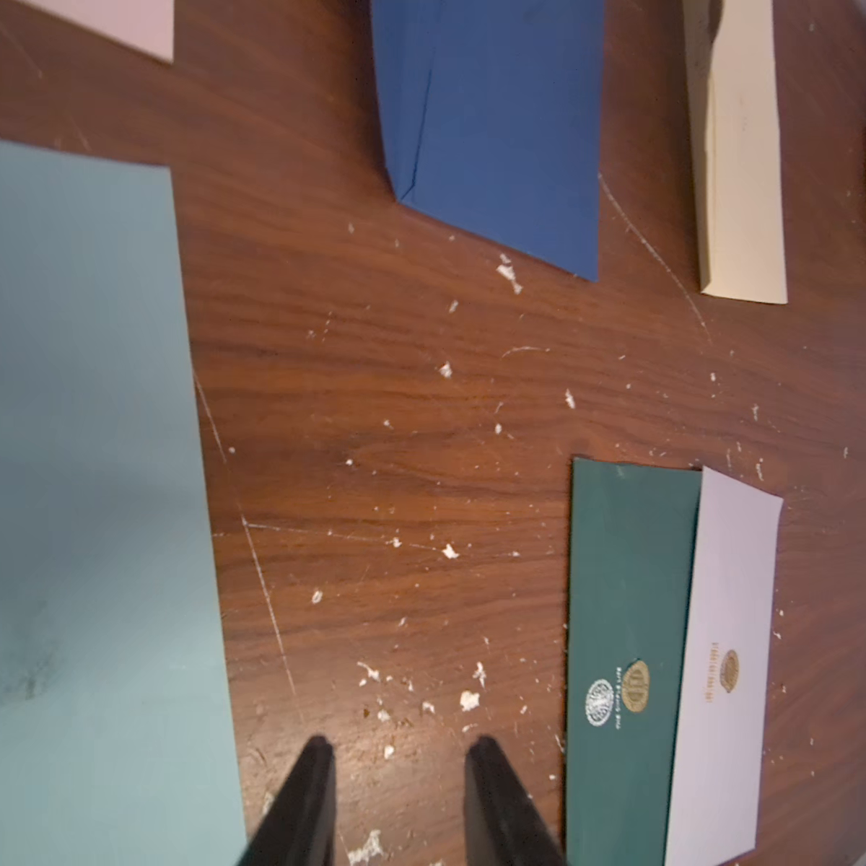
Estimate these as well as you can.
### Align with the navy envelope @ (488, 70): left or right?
right

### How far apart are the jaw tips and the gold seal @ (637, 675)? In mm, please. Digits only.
212

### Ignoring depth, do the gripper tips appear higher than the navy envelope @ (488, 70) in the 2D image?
no

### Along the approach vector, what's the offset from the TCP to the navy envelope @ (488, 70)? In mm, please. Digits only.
182

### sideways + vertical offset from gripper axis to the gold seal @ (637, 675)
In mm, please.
128 to the right, then 117 down

